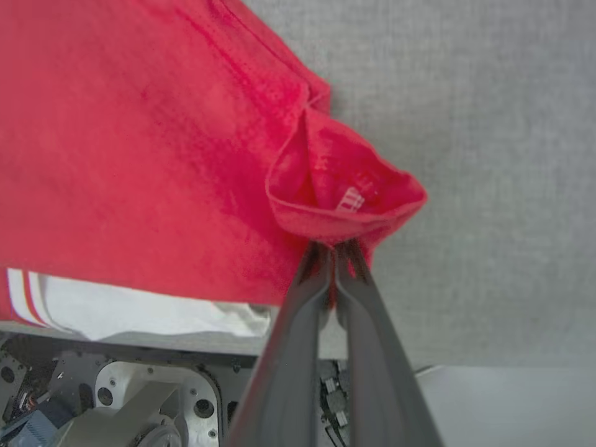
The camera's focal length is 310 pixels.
So how far is the surface at (557, 71) from the surface at (156, 31)? Answer: 6.7 inches
What's the depth to the surface at (481, 128)? Answer: 4.8 inches
camera to the surface at (156, 31) distance pls Answer: 5.1 inches
For this photo, is the surface at (557, 71) or the surface at (511, 332) closer to the camera? Answer: the surface at (557, 71)
What depth does the camera see the surface at (393, 139) at? Answer: 5.0 inches
How far from the camera would you say the surface at (537, 141) is? Answer: 4.7 inches
What's the as-the-crow-flies distance from the surface at (496, 182) to the surface at (481, 128)? Answer: 1.0 inches
